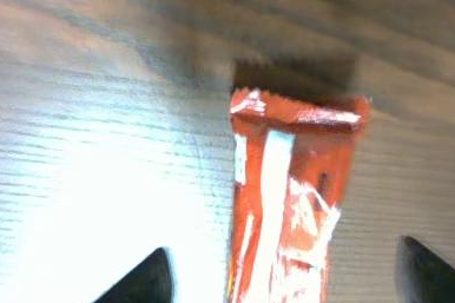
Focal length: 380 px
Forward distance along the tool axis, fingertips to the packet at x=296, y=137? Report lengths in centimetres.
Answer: Approximately 5.3 cm
